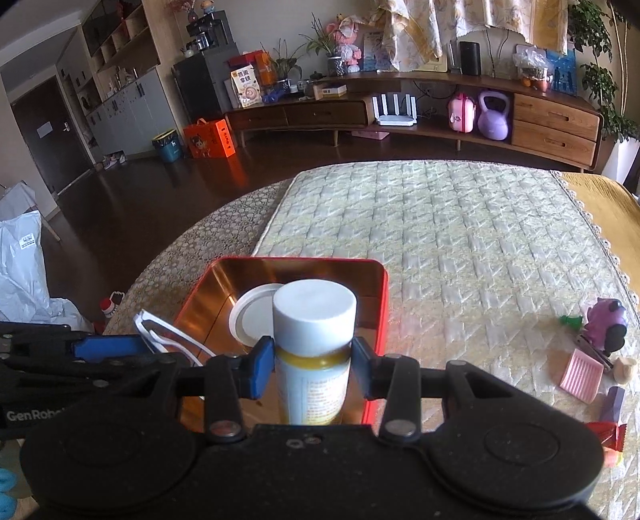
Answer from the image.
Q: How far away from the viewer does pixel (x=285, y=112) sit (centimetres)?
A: About 176.3 centimetres.
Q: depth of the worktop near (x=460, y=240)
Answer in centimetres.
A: Roughly 34.0 centimetres from the viewpoint.
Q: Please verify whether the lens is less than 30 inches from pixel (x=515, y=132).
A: no
